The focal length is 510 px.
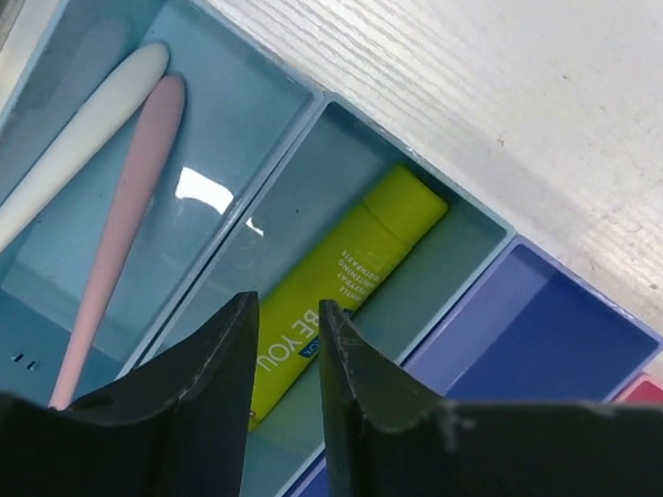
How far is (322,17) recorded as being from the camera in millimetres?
206

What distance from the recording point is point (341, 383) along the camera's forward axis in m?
0.09

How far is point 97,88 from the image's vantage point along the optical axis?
186mm

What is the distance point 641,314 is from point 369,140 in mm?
166

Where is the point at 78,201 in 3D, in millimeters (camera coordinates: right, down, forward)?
(-113, -21, 221)

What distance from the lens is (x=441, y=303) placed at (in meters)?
0.17

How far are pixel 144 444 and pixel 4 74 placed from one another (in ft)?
0.76

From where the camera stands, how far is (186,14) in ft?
0.65

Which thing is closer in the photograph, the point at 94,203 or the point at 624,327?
the point at 624,327

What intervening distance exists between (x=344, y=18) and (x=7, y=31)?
146 mm

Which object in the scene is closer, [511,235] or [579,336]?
[511,235]

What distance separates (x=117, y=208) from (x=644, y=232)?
23.6 cm

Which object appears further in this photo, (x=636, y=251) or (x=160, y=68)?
(x=636, y=251)

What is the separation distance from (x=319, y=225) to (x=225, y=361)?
14.1cm

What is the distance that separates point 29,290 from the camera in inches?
9.13

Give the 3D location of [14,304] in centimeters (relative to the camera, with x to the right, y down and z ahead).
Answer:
(-14.9, 2.6, 23.0)

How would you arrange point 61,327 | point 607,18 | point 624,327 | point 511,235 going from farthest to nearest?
1. point 61,327
2. point 607,18
3. point 624,327
4. point 511,235

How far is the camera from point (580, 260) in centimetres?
25.0

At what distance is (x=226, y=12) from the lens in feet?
0.66

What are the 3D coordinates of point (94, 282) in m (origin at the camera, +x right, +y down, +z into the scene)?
(-0.088, 0.013, 0.185)

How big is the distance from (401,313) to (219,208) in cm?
9.3

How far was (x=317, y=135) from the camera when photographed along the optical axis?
0.715 ft

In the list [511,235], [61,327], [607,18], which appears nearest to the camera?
[511,235]
